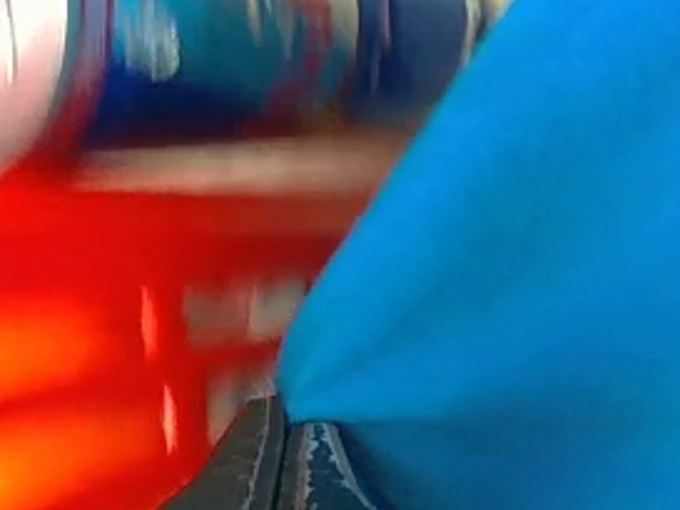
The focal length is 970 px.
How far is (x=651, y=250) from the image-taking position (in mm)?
181

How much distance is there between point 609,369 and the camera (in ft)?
0.592

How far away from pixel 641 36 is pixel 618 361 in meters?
0.060

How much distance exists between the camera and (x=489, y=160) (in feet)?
0.575

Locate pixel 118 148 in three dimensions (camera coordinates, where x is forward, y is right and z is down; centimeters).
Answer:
(14.5, -3.3, -1.6)

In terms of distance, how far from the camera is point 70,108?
13.4 centimetres

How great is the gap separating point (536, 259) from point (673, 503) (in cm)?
5.4

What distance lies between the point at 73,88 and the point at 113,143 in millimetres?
12

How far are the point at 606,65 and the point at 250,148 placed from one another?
0.218ft

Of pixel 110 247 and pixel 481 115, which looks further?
pixel 481 115

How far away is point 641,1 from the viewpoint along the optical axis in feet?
0.575

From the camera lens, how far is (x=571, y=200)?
6.97 inches

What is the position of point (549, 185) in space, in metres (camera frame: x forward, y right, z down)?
(0.176, 0.038, -0.013)

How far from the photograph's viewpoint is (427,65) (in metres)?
0.201

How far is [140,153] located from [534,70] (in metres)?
0.074

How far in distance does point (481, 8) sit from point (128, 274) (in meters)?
0.118

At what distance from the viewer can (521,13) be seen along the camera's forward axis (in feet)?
0.594

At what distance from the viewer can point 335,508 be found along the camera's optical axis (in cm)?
10.0

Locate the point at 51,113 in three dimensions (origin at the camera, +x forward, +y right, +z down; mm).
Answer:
(133, -40, -19)
